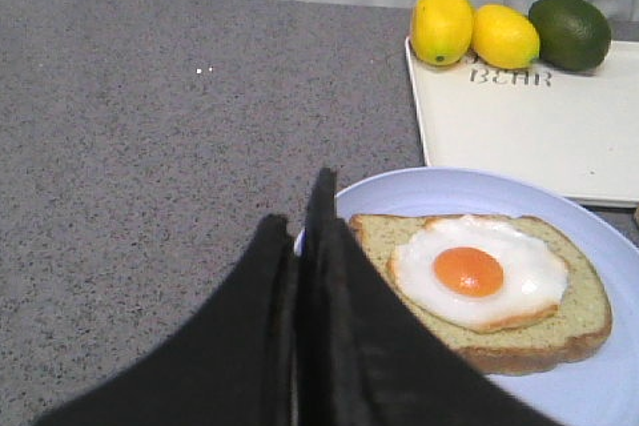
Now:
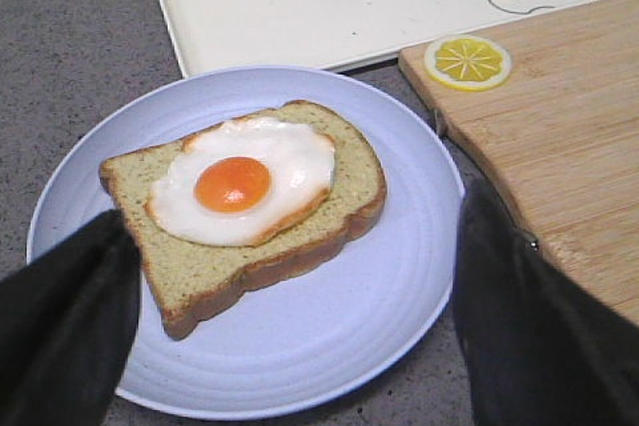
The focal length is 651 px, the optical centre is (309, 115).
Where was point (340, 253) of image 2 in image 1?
[553, 370]
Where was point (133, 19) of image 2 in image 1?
[387, 104]
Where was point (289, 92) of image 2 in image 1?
[525, 207]
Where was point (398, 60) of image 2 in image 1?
[636, 210]
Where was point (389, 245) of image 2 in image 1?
[603, 380]
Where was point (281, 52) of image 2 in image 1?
[517, 170]
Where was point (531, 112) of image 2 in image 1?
out of view
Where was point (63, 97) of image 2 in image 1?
[319, 152]
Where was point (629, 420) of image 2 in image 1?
on the gripper
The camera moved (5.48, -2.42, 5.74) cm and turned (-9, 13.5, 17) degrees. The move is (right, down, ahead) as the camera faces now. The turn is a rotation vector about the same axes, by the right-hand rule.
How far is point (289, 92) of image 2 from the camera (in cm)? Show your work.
Same point in image 1: (525, 207)
Lens distortion: small
Without the rotation = (525, 207) rotated by (9, -13.5, -17) degrees = (367, 62)
Shift in x = 367 − 289 = 78 px
Pixels from centre = 367 − 309 = 58 px
Depth = (focal length × move right − pixels from centre × move ahead) / shift = (651 × 5.48 − 58 × 5.74) / 78 = (3567.48 − 332.92) / 78 = 3234.56 / 78 = 41.5 cm
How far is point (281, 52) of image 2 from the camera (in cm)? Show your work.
Same point in image 1: (517, 170)
Lens distortion: small
Without the rotation = (517, 170) rotated by (9, -13.5, -17) degrees = (351, 30)
Shift in x = 351 − 281 = 70 px
Pixels from centre = 351 − 309 = 42 px
Depth = (focal length × move right − pixels from centre × move ahead) / shift = (651 × 5.48 − 42 × 5.74) / 70 = (3567.48 − 241.08) / 70 = 3326.4 / 70 = 47.5 cm
